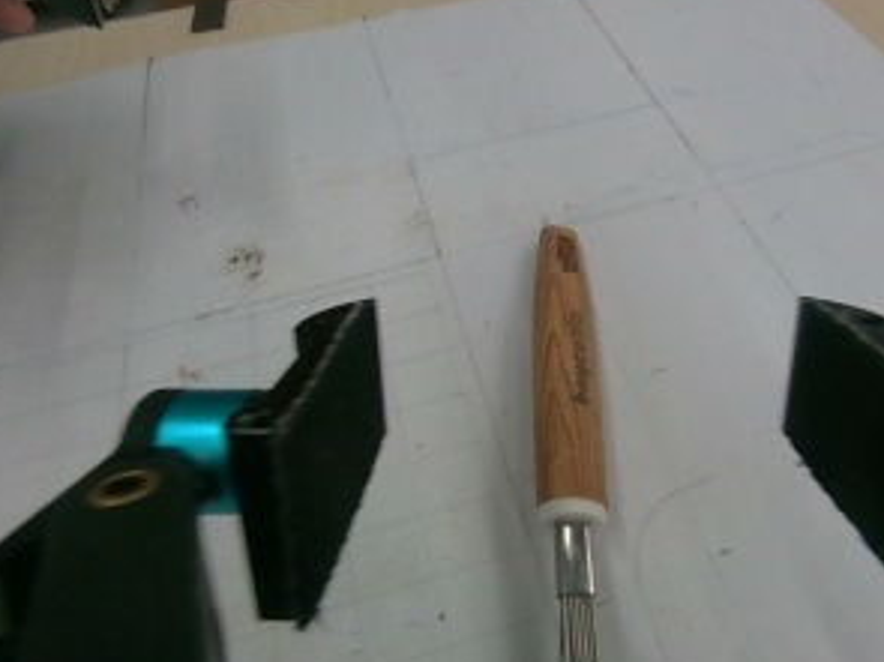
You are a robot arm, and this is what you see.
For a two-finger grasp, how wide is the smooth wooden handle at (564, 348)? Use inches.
roughly 0.8 in
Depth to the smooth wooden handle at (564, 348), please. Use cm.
The depth is 21.3 cm.
